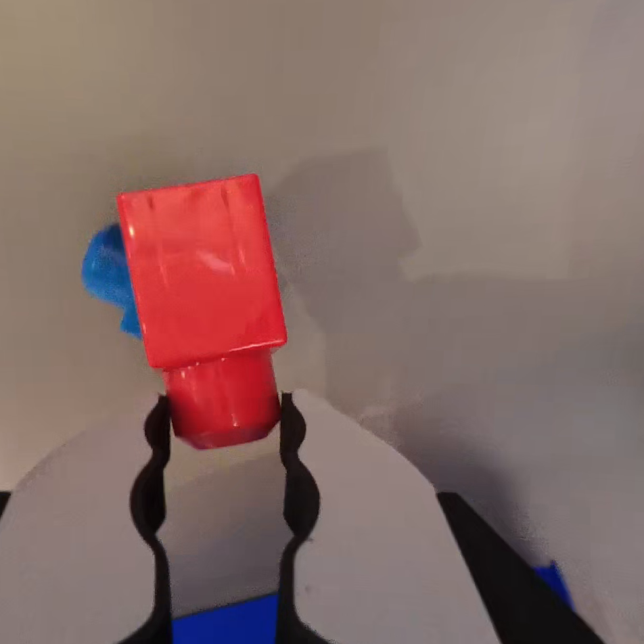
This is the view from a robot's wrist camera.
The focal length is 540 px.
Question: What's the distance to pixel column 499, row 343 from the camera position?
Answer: 23.4 centimetres

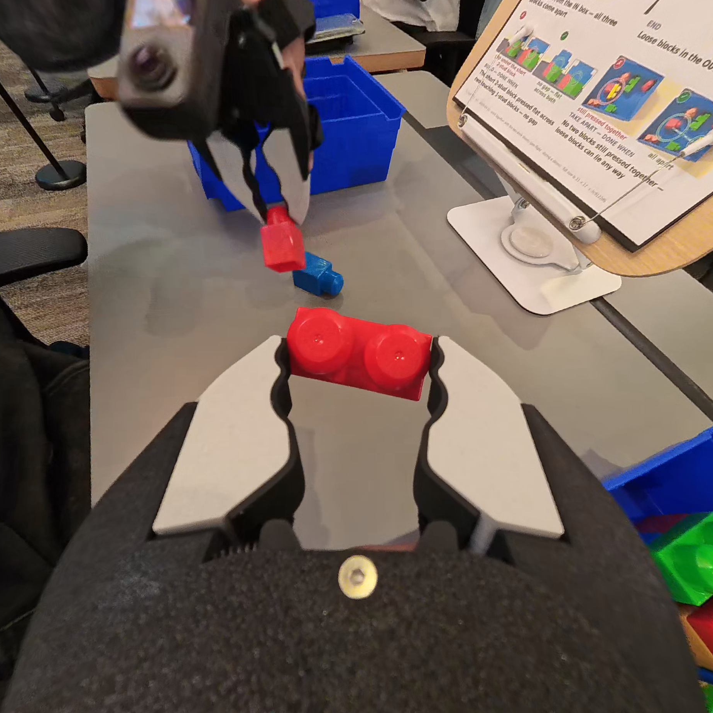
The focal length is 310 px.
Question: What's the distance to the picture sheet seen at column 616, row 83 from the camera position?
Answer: 26.4 centimetres

